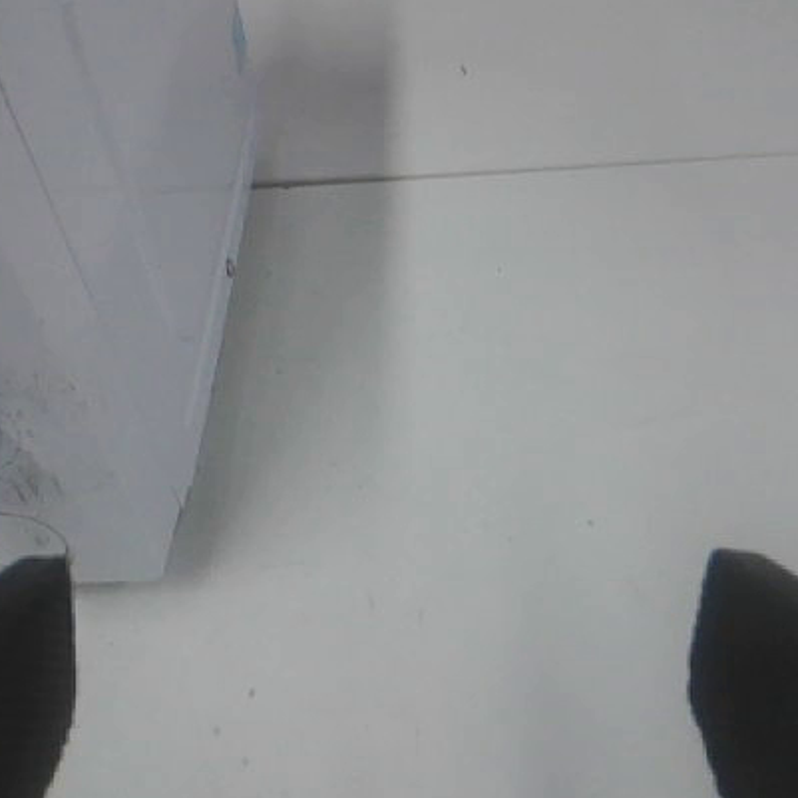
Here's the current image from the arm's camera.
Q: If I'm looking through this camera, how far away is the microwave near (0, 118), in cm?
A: Approximately 24.4cm
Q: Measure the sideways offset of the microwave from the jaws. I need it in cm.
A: Left by 9.1cm
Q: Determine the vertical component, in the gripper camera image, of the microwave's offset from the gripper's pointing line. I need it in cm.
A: Up by 4.2cm
